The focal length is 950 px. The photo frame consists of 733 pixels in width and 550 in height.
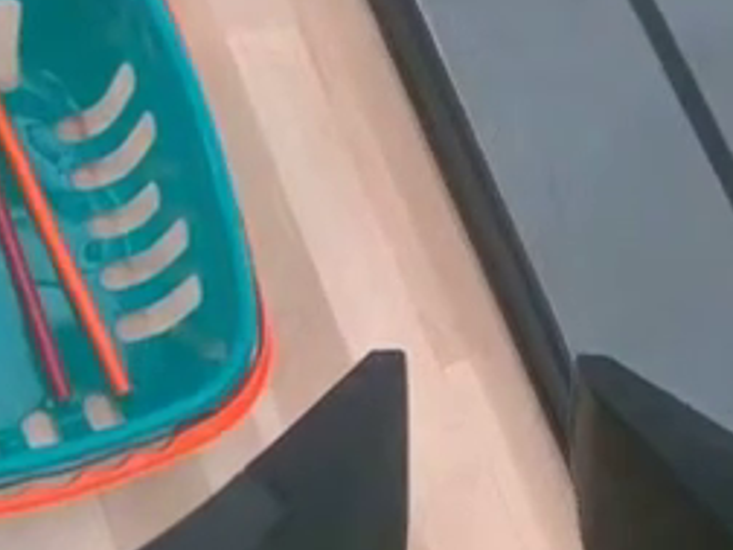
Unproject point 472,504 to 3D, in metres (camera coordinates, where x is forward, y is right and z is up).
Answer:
(0.501, 0.057, -0.121)

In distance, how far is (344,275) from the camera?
0.511 metres

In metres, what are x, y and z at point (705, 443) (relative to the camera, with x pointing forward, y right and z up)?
(0.080, 0.029, -0.014)

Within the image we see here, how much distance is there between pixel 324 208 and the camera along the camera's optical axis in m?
0.518

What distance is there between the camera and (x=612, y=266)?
176.8 centimetres

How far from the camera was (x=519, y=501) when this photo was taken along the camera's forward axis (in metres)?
0.513

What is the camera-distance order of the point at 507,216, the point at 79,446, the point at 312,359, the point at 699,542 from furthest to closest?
the point at 507,216 → the point at 312,359 → the point at 79,446 → the point at 699,542

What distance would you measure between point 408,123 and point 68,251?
0.697ft

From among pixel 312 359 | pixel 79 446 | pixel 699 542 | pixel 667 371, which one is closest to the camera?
pixel 699 542

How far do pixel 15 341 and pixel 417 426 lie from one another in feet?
0.668

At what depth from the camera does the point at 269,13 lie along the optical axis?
54.4 cm

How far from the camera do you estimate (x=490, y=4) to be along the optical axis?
6.063 feet

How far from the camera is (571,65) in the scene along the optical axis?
1.886 m

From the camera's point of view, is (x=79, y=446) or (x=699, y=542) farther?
(x=79, y=446)

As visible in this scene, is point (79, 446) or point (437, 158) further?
point (437, 158)

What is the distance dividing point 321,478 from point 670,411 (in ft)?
0.114

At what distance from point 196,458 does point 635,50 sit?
1.749m

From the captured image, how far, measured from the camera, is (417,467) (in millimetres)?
495

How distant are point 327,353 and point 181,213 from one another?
0.117 m

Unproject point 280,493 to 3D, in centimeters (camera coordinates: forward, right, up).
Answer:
(7.1, -0.6, -1.6)

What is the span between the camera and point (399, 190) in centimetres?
54.3

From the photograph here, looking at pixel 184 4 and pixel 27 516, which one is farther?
pixel 184 4

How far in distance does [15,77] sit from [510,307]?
0.288 metres
